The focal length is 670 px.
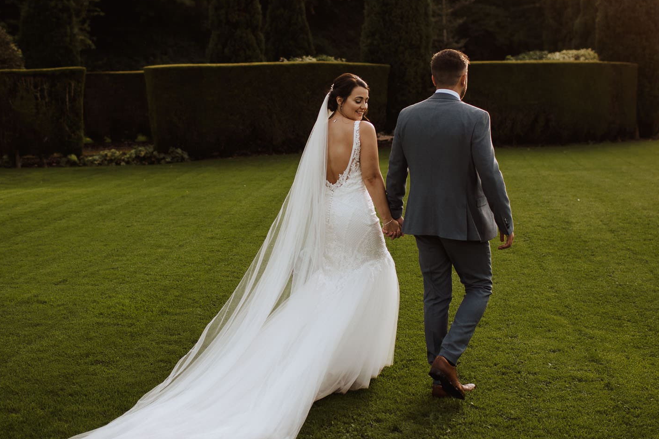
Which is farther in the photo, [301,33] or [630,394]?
[301,33]

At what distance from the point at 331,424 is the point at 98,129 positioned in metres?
16.2

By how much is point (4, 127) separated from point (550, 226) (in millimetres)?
12140

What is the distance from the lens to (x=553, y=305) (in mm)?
5207

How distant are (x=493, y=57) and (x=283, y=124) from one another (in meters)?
27.2

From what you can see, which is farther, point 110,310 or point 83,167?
point 83,167

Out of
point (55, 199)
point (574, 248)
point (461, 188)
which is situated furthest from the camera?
point (55, 199)

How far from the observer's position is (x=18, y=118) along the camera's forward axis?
48.1 ft

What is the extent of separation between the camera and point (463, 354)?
4405 millimetres

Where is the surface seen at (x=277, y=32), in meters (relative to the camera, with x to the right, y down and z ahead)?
(-1.79, -6.44, 22.70)

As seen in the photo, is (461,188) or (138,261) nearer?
(461,188)

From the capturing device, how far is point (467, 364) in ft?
13.9

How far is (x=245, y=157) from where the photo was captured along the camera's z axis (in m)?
14.9

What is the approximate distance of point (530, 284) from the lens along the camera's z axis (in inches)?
227

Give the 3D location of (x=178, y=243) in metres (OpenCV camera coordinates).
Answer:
(-1.68, 0.26, 7.50)

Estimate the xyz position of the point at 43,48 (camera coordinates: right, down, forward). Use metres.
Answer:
(-8.52, -5.10, 19.89)

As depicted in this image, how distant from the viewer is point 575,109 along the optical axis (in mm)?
16247

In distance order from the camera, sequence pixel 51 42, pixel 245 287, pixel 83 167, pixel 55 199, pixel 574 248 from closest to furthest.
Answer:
pixel 245 287
pixel 574 248
pixel 55 199
pixel 83 167
pixel 51 42

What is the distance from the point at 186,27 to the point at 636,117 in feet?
73.0

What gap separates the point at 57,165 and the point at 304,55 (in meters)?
10.2

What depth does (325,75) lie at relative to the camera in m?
15.1

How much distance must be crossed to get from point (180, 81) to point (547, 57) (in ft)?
34.0

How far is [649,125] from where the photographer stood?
57.2ft
